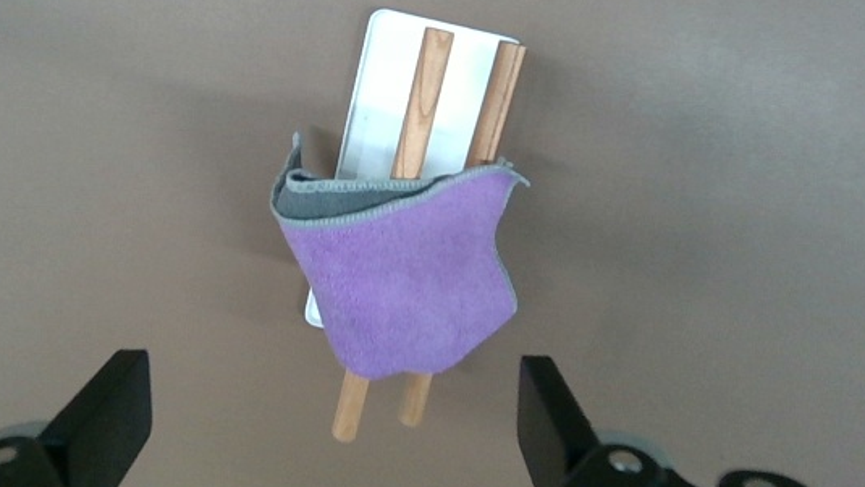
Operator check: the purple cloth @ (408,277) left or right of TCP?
right
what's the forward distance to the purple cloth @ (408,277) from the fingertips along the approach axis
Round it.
0.16 meters
